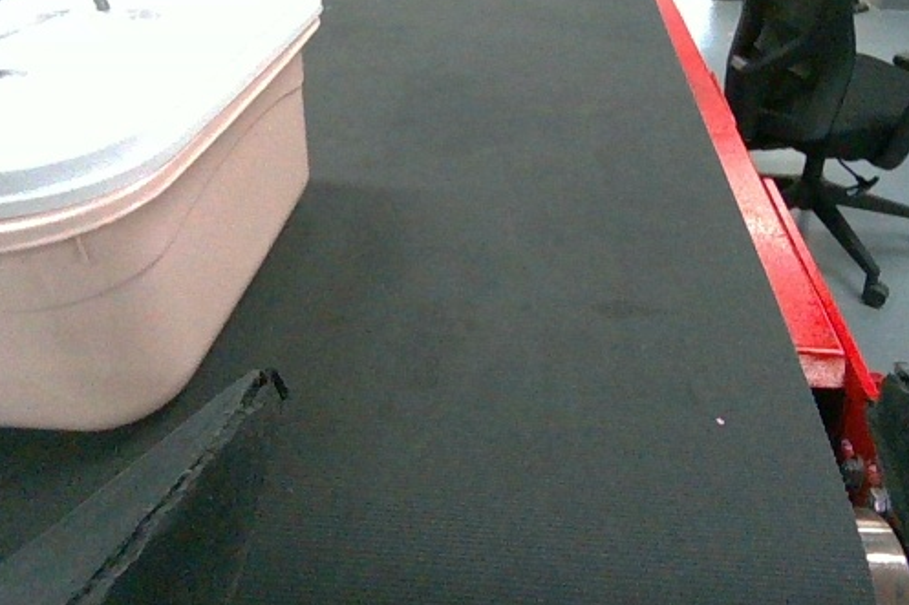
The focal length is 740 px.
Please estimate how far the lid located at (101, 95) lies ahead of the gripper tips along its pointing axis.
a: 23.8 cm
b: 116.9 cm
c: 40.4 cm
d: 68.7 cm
a
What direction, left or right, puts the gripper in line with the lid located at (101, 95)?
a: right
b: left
b
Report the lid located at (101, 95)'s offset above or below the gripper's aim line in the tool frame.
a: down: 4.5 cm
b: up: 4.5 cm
a
